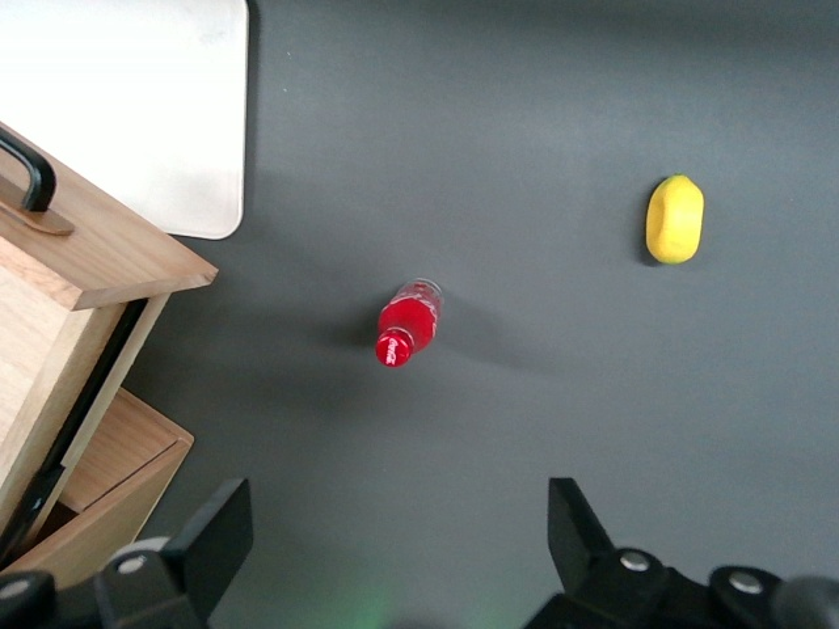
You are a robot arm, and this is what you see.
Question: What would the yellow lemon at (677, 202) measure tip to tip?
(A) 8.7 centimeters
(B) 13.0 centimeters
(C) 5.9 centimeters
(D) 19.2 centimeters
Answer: A

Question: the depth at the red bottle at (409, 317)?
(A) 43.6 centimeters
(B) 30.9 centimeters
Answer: A

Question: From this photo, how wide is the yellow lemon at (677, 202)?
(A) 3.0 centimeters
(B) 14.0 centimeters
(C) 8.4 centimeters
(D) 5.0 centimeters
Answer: D

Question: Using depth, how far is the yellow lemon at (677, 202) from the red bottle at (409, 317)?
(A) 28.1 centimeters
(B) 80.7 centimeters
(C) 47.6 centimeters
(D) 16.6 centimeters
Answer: A

